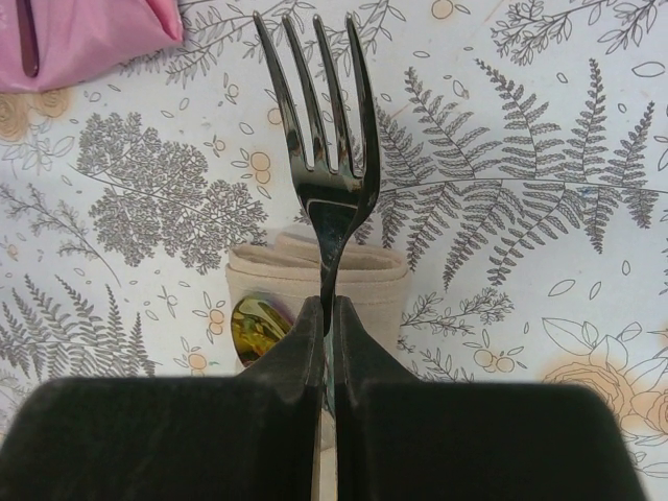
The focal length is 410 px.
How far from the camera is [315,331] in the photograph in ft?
0.350

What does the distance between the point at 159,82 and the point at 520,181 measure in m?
0.189

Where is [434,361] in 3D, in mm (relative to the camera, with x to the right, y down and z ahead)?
(51, 55, 210)

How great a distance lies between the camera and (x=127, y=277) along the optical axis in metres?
0.257

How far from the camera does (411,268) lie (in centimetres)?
20.2

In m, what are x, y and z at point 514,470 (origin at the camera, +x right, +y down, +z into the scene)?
(0.013, 0.016, 0.029)

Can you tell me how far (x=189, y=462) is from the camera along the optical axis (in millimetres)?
30

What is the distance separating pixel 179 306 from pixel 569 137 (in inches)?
8.82

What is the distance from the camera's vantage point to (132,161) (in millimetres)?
235

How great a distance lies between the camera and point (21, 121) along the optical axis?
25.2 centimetres

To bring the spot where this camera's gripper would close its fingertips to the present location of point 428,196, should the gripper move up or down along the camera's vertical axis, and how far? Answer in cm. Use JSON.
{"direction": "up", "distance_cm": 4.6}

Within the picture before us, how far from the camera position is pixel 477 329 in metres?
0.199

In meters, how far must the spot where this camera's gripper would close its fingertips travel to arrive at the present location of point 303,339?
0.049

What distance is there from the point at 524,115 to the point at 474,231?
53mm

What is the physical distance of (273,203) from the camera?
215 mm

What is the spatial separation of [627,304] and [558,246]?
0.126 feet

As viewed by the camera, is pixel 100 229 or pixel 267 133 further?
pixel 100 229

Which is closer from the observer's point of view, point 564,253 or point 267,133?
point 564,253

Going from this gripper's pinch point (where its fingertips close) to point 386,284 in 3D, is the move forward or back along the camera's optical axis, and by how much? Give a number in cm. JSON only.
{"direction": "forward", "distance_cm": 3.1}

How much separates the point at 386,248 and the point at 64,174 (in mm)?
205

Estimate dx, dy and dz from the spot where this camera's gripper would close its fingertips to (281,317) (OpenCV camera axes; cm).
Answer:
(-2.3, 1.0, 4.2)

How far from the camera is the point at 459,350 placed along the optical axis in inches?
8.04

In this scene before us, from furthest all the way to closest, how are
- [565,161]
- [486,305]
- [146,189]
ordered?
[146,189] > [486,305] > [565,161]

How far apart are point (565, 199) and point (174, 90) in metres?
0.199

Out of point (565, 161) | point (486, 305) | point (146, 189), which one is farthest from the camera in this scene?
point (146, 189)

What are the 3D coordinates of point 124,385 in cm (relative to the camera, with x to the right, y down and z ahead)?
(-1.7, 1.1, 3.4)

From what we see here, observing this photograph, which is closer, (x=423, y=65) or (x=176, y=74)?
(x=423, y=65)
